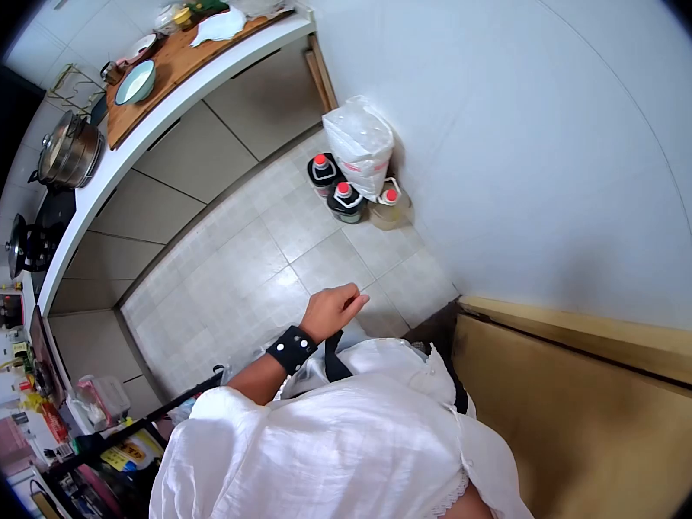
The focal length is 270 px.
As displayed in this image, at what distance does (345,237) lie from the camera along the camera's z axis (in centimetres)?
130.2

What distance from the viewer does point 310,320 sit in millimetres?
393

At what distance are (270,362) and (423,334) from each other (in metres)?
1.044

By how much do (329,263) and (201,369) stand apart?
985 mm

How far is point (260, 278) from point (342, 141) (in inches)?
32.83

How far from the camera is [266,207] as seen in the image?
1341 mm

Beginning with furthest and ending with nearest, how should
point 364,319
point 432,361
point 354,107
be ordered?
point 364,319 → point 354,107 → point 432,361

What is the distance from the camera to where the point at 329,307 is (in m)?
0.388

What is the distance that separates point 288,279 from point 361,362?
103.7cm

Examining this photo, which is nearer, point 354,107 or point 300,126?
point 354,107

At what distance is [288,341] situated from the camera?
0.358 metres

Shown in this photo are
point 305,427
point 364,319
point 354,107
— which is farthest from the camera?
point 364,319

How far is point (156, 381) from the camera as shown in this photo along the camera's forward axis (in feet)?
4.253

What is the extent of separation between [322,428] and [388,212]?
956mm

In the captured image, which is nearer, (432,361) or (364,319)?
(432,361)

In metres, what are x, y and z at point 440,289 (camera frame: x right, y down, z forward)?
(0.469, 0.147, 1.256)

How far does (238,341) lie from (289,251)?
57.1 cm

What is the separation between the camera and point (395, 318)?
4.176ft

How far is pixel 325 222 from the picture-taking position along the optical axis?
1.336 m

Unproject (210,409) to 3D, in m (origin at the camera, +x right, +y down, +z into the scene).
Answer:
(-0.154, 0.167, 0.235)

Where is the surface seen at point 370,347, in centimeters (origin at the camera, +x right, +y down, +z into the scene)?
(3.6, 13.1, 37.8)

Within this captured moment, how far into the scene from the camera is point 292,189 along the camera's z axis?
1.346 m
